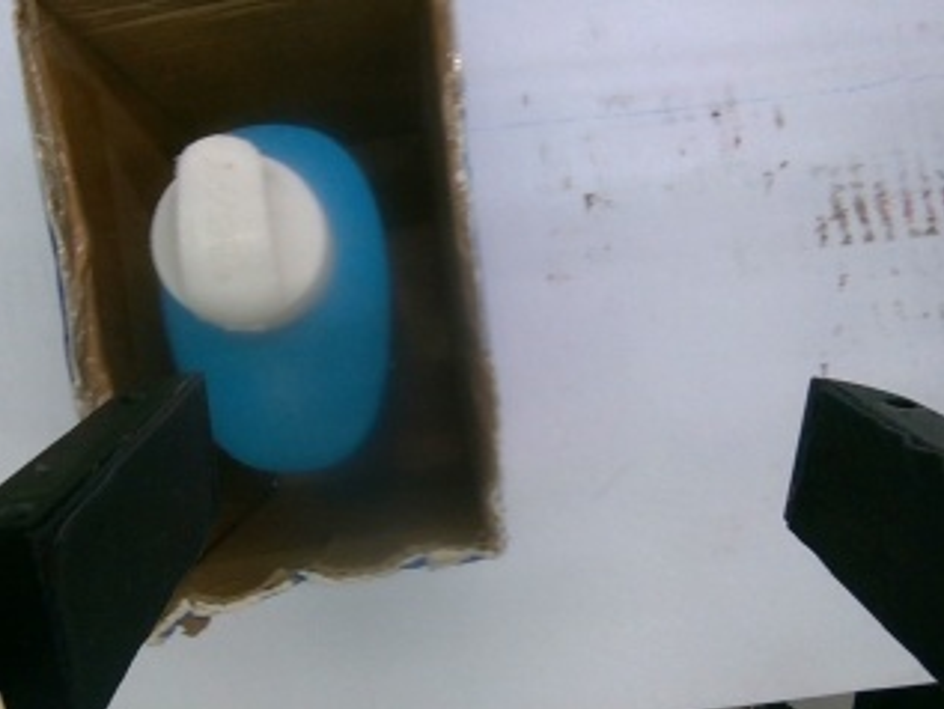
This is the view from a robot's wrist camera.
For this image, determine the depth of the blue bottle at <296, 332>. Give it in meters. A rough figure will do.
It's about 0.14m away.
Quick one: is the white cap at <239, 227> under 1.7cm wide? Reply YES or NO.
NO
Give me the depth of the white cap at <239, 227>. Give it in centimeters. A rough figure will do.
About 11cm.
